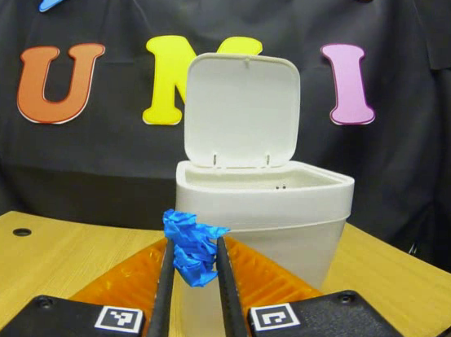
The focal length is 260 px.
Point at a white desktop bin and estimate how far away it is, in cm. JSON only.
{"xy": [252, 192], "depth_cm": 20.3}
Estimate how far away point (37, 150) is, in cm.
66.2
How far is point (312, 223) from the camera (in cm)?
20.7
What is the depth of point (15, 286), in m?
0.289
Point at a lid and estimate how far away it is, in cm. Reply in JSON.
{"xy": [241, 86], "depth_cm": 37.8}
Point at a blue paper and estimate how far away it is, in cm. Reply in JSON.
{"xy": [194, 237], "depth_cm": 14.2}
